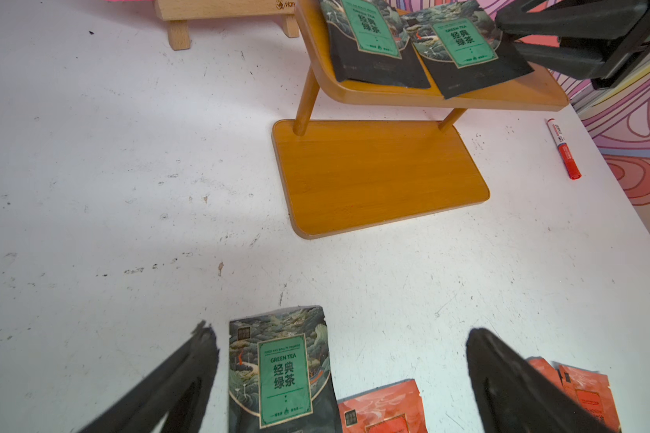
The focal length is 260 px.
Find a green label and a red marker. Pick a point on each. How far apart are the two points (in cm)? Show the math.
Green label: pixel (284, 368), depth ~ 20.2 cm
Red marker: pixel (554, 128), depth ~ 56.5 cm
Gap in the image plane ~ 56.9 cm
Depth gap = 56.5 - 20.2 = 36.3 cm
Straight-line distance = sqrt(gap in the image plane**2 + depth gap**2) = sqrt(56.9**2 + 36.3**2) = 67.5 cm
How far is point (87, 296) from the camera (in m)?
0.18
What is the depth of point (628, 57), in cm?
20.1
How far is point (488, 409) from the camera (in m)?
0.08
